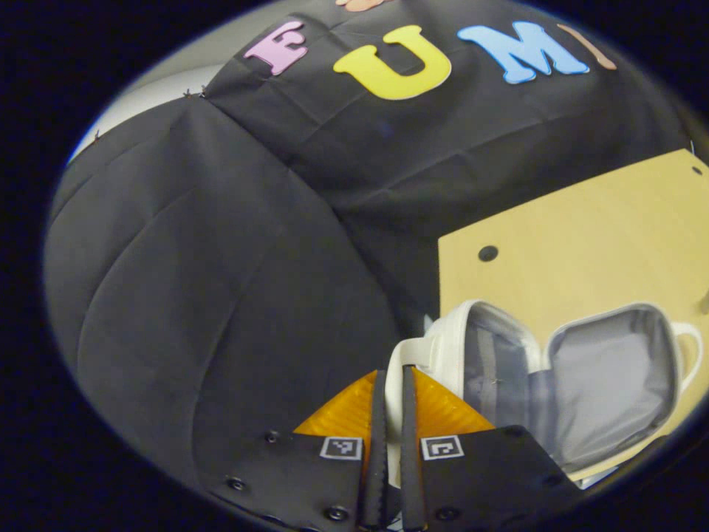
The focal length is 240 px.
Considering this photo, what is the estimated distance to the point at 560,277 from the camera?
0.375 meters

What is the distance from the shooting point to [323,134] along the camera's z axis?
32.84 inches

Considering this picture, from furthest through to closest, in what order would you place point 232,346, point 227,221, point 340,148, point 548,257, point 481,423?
point 340,148
point 227,221
point 232,346
point 548,257
point 481,423

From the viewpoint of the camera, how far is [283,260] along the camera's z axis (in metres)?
0.817

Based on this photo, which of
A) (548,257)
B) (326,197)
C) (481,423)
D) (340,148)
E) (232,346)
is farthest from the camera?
(326,197)

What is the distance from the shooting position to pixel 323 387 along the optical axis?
687 mm

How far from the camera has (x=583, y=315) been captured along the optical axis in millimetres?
280

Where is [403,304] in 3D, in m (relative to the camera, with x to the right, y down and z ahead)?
(0.268, 0.240, 1.256)

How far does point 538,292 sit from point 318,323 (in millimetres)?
692

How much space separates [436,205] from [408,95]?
1.780ft

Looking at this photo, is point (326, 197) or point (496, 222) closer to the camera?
point (496, 222)

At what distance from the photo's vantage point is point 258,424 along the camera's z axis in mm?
475

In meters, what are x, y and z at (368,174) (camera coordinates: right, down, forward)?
(0.048, -0.440, 0.919)

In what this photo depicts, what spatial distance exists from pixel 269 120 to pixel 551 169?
122.3cm

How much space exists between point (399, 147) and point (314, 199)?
0.479 metres

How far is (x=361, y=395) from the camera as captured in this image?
10.5 centimetres

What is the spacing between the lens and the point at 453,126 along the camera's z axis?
0.651 meters

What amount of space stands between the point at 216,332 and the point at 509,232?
91.0cm

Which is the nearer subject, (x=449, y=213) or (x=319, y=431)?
(x=319, y=431)

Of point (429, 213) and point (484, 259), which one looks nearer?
point (484, 259)

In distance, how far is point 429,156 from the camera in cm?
77.6

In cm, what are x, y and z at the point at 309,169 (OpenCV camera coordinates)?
(-22.1, -49.7, 98.2)

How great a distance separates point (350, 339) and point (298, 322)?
0.777 ft
